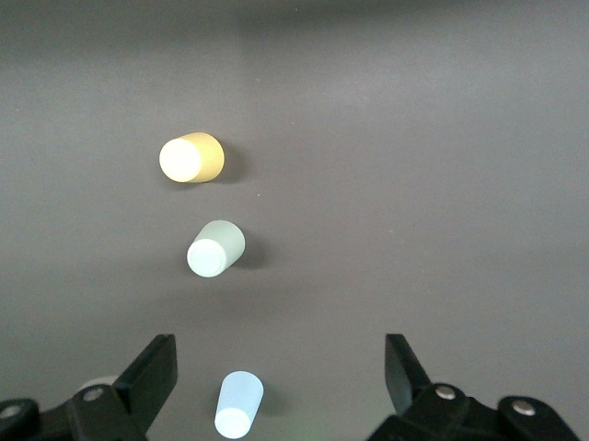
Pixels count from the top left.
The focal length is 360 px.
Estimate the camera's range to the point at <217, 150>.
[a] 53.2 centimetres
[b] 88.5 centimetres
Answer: a
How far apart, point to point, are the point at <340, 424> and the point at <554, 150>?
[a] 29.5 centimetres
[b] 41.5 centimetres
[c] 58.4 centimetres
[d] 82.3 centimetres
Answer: c
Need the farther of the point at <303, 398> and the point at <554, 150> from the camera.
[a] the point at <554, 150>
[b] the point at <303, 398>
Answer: b
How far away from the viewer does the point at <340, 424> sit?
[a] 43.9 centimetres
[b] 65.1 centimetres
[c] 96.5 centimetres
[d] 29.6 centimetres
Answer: b
